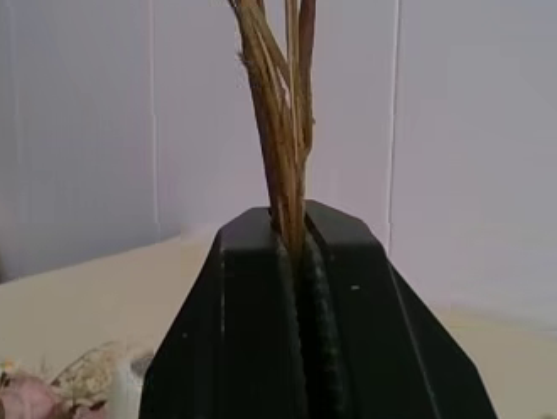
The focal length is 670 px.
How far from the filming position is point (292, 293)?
7.1 centimetres

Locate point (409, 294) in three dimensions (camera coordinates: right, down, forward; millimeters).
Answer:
(14, 9, 72)

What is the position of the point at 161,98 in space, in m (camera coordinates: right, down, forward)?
(-0.159, -0.150, 0.886)

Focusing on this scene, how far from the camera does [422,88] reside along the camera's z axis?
0.725 meters

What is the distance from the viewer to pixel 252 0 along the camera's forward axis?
0.091 m

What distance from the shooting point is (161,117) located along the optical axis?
35.21 inches

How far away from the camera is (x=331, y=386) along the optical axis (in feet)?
0.214

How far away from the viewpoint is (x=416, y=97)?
0.731m

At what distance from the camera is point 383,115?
749 millimetres

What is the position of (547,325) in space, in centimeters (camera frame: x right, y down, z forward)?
(27.5, 11.8, 70.5)

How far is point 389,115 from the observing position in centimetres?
74.7

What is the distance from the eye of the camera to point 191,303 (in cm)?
7.1

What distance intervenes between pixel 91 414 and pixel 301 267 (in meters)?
0.297
